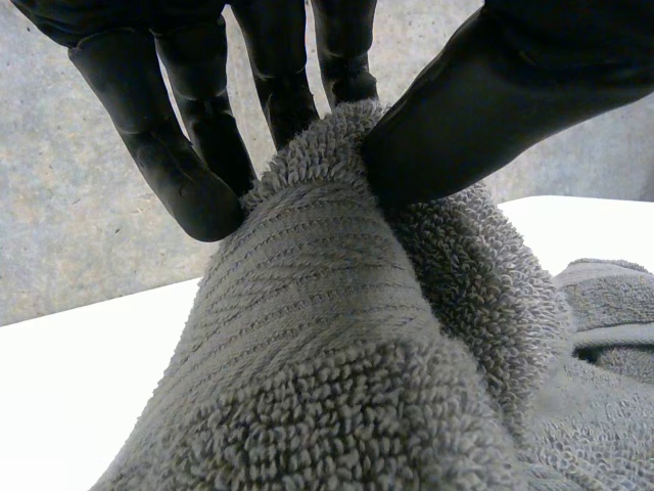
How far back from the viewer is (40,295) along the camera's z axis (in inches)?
22.41

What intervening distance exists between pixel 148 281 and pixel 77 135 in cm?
23.1

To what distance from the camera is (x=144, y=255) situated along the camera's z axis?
616 mm

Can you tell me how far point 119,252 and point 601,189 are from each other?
110.8 centimetres

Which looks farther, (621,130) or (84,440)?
(621,130)

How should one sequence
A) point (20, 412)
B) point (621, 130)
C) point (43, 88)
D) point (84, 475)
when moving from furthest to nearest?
point (621, 130) → point (43, 88) → point (20, 412) → point (84, 475)

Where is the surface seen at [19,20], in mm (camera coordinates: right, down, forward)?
(-391, -290, 507)

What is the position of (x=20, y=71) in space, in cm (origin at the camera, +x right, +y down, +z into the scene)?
(-39.8, -23.1, 51.6)

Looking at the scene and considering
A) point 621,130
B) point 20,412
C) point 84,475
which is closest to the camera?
point 84,475

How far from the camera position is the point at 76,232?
1.881 ft

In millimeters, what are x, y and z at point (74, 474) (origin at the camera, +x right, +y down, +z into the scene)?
(-156, 139, 244)

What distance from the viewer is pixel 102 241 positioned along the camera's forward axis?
0.59 metres

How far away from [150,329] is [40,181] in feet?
0.92

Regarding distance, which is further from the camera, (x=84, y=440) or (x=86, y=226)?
(x=86, y=226)

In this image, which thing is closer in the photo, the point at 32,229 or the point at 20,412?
the point at 20,412

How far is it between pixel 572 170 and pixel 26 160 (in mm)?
1088

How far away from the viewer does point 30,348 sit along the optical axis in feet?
1.50

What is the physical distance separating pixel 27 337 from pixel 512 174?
36.22 inches

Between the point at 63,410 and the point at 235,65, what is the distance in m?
0.52

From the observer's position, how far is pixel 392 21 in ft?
2.32

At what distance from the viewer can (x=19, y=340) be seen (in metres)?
0.49

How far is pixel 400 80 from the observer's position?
735mm

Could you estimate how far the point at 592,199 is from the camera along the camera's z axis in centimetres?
80.1
